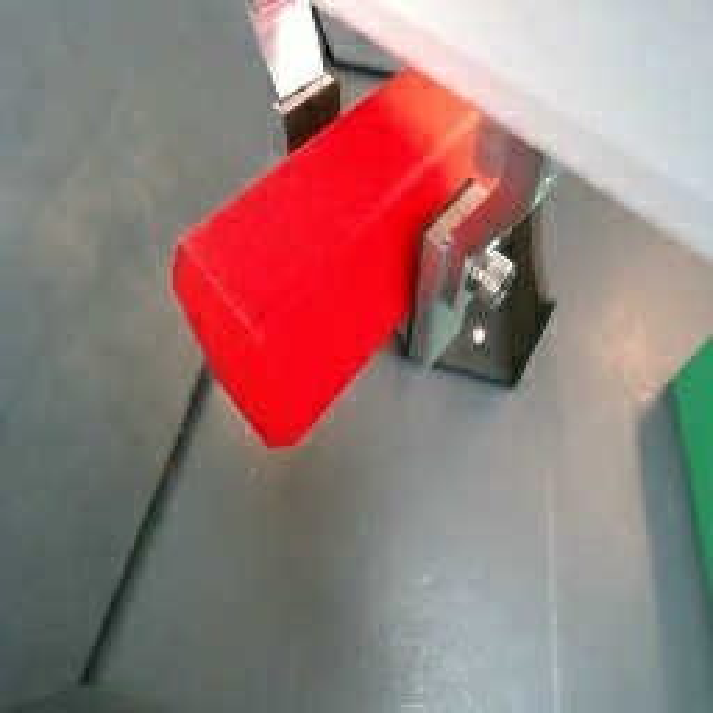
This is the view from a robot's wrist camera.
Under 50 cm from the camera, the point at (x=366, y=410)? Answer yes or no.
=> Yes.
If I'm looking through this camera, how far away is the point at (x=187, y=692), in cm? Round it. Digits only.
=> 23
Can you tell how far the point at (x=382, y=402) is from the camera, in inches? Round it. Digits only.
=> 12
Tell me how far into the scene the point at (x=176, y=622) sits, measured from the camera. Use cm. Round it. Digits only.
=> 25
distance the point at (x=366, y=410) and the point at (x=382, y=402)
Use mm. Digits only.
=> 13
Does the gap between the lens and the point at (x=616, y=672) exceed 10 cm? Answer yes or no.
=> Yes.
